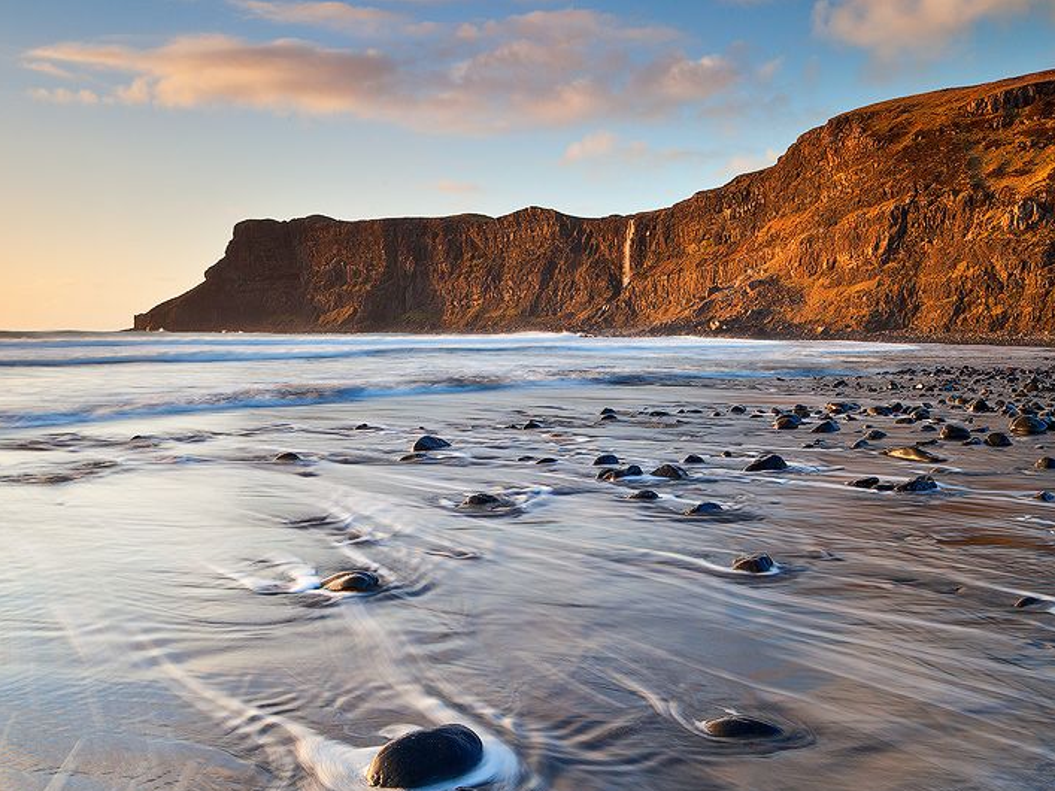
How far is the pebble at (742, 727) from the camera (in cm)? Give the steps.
Edge pixels: (701, 726), (780, 728)
True size ≈ 19.4 cm
Size in the image = √((780 - 701)² + (728 - 726)²) = 79 px
Focal length ≈ 810 px
Distance = focal length · true size / size in the image = 810 · 19.4 / 79 = 198.9 cm
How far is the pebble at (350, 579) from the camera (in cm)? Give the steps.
Edge pixels: (320, 583), (381, 583)
True size ≈ 24.3 cm
Size in the image = 381 - 320 = 61 px
Distance = focal length · true size / size in the image = 810 · 24.3 / 61 = 322.7 cm
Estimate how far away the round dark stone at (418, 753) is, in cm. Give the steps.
Edge pixels: (366, 772), (483, 745)
True size ≈ 26.1 cm
Size in the image = √((483 - 366)² + (772 - 745)²) = 120 px
Distance = focal length · true size / size in the image = 810 · 26.1 / 120 = 176.2 cm
